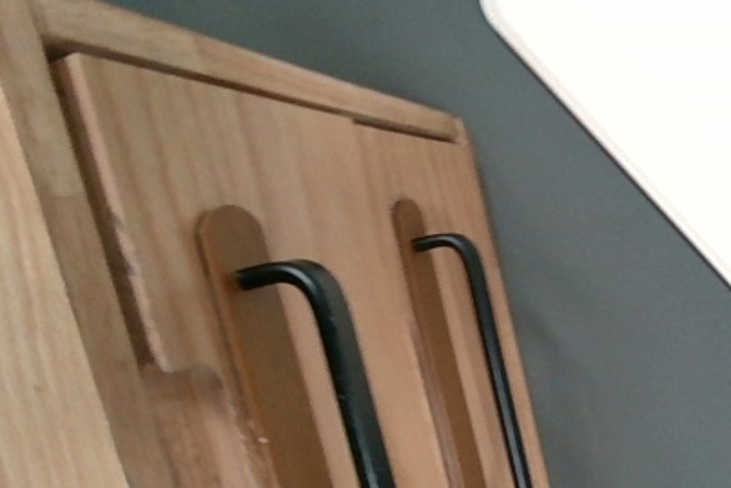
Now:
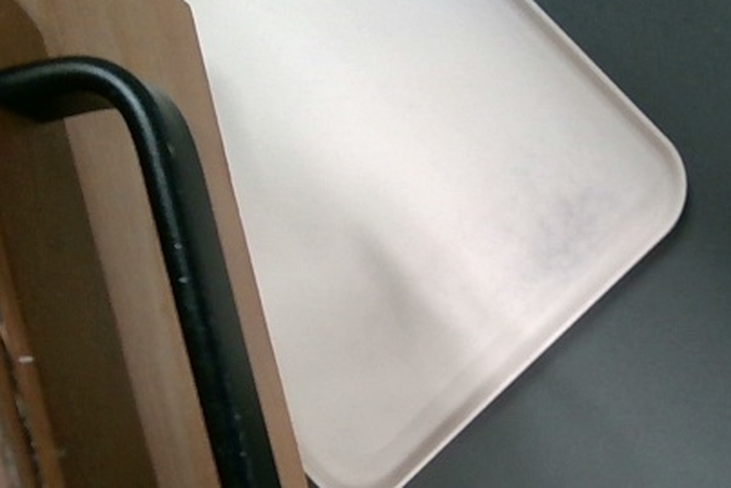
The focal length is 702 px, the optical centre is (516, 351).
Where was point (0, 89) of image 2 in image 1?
moved
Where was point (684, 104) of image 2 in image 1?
out of view
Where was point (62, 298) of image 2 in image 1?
moved
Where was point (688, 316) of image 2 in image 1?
out of view
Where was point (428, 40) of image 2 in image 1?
out of view
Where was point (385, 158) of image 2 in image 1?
out of view
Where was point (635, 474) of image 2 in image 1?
out of view
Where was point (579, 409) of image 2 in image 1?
out of view
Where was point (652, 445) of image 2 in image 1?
out of view
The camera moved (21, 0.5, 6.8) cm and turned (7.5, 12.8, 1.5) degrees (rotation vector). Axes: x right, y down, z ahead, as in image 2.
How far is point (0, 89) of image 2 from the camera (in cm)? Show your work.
Same point in image 1: it moved, so can't triangulate
Depth by eye ~ 13.7 cm
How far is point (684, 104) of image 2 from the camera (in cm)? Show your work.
Same point in image 1: out of view, so can't triangulate
Depth by eye ~ 37.7 cm
